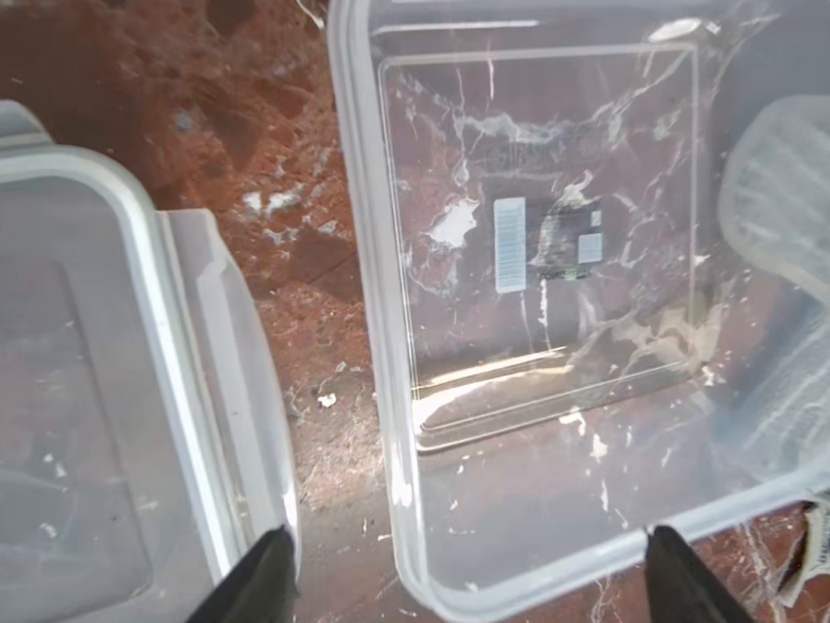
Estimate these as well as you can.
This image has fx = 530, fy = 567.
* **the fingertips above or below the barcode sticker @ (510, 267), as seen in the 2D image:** Below.
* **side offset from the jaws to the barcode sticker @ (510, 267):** Right by 1.5 cm.
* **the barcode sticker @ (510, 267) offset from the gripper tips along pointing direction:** 12.4 cm.
